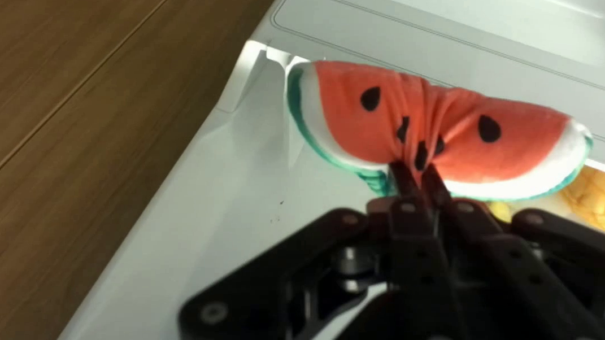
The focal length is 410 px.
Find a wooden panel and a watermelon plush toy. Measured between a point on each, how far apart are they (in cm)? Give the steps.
Wooden panel: at (82, 63), depth ≈ 63.6 cm
Watermelon plush toy: at (434, 114), depth ≈ 16.6 cm
Difference across the image ≈ 43.6 cm
Depth difference = 63.6 - 16.6 = 47.0 cm
Straight-line distance = sqrt(difference across the image^2 + depth difference^2) = sqrt(43.6^2 + 47.0^2) = 64.1 cm
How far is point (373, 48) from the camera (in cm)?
30.4
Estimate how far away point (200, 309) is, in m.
0.087
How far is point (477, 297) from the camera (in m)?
0.092
